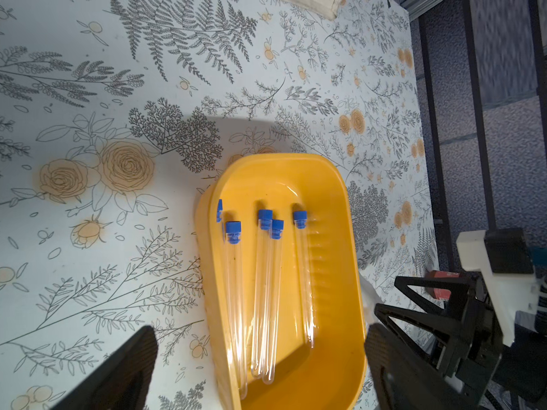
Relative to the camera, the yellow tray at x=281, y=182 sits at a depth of 27.8 cm.
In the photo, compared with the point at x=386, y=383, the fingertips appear higher.
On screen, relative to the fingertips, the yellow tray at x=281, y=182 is higher.
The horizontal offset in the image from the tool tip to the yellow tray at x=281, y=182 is 2.7 cm to the right.
